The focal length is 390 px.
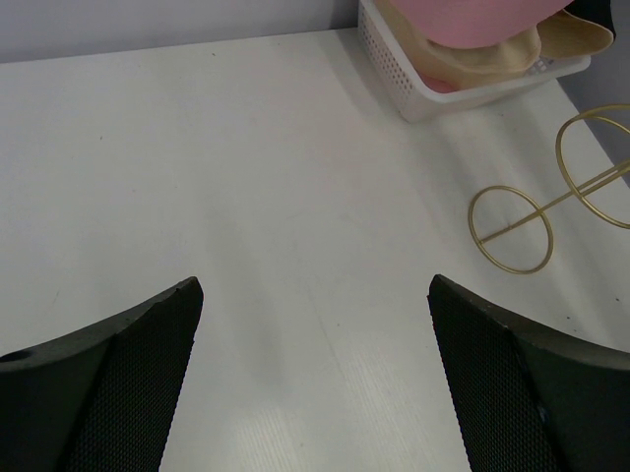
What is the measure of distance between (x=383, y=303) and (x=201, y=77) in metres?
0.412

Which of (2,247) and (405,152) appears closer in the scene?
(2,247)

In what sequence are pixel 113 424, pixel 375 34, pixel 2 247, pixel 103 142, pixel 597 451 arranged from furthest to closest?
pixel 375 34 → pixel 103 142 → pixel 2 247 → pixel 113 424 → pixel 597 451

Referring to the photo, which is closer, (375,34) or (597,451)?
(597,451)

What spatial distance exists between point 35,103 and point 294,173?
342mm

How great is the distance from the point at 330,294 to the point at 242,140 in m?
0.245

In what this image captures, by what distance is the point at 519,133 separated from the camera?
664 millimetres

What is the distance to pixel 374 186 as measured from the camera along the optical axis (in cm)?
55.5

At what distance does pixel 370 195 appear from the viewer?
0.549 meters

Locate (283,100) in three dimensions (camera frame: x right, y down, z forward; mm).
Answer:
(-52, -207, 575)

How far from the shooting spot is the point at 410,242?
53.6 centimetres

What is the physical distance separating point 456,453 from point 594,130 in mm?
655

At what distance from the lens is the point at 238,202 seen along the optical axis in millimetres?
501

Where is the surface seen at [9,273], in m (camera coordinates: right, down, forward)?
(-0.334, 0.038, 0.411)

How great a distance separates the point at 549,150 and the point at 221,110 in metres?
0.555

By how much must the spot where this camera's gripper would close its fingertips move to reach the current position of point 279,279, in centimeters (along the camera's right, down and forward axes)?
(-4.7, 3.3, 32.6)

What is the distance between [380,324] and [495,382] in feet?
1.302

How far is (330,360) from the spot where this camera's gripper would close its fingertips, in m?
0.329

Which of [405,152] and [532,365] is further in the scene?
[405,152]

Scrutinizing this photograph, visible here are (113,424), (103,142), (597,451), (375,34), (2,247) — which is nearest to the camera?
(597,451)

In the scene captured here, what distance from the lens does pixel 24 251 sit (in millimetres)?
422

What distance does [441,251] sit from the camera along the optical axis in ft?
1.776

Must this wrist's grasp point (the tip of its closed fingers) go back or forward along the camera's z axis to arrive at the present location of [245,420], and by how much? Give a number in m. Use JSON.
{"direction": "forward", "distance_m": 0.261}

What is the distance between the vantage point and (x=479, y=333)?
0.336 ft

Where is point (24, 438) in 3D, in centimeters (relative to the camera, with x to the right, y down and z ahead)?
(-4.8, 3.2, 6.2)

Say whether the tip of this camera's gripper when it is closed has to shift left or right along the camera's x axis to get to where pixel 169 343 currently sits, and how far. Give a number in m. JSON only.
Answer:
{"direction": "left", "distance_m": 0.043}

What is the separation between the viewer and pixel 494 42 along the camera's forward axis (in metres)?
0.484
